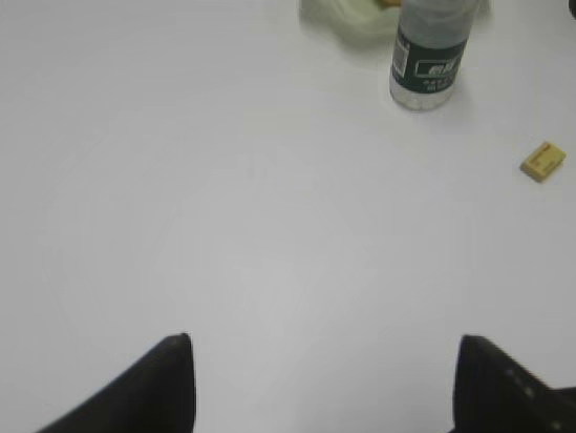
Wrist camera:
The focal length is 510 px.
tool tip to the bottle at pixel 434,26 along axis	32.6 cm.
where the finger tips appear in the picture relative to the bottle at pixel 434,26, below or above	Below.
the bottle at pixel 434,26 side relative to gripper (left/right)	Right.
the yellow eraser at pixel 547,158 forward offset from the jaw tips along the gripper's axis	32.8 cm.
